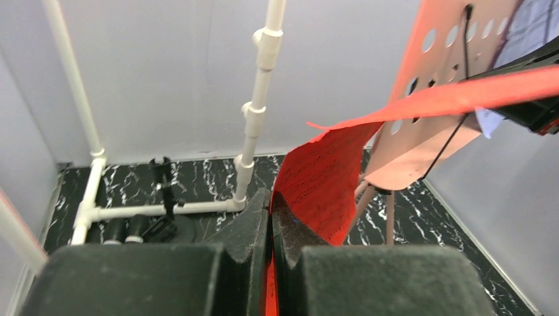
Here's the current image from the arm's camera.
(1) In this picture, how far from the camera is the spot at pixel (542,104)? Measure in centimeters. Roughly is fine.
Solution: 28 cm
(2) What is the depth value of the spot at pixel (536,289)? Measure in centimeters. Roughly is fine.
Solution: 75 cm
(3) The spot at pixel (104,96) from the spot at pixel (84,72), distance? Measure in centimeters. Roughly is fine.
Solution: 7 cm
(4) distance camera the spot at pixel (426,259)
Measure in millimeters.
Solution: 33 mm
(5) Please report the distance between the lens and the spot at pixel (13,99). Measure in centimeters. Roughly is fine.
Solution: 60 cm
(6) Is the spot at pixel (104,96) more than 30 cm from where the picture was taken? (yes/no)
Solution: yes
